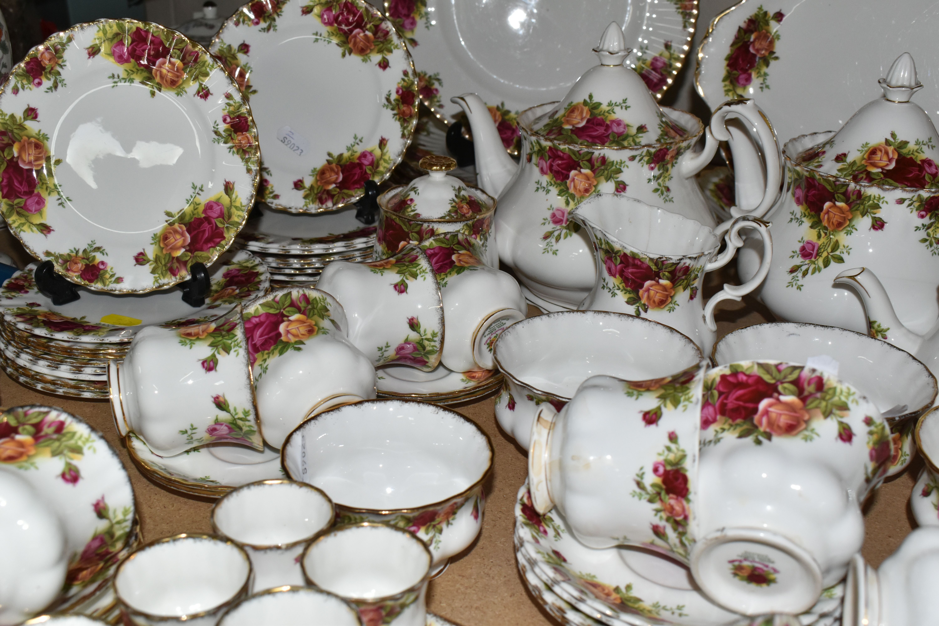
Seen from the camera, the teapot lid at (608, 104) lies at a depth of thirty-one inches.
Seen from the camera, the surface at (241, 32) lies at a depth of thirty-four inches.
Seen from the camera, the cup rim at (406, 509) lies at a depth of twenty-three inches.
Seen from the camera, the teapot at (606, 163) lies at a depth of thirty-one inches.
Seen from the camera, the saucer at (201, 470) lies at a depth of twenty-seven inches.
